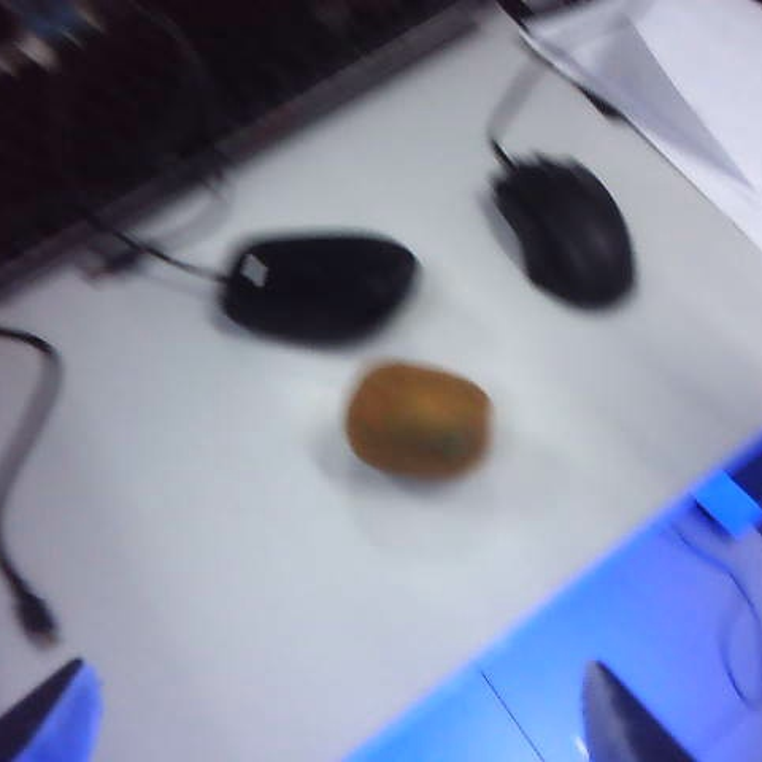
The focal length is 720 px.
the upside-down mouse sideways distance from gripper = left by 4.0 centimeters
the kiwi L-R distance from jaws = right by 1.3 centimeters
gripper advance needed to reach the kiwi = 19.6 centimeters
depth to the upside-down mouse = 37.6 centimeters
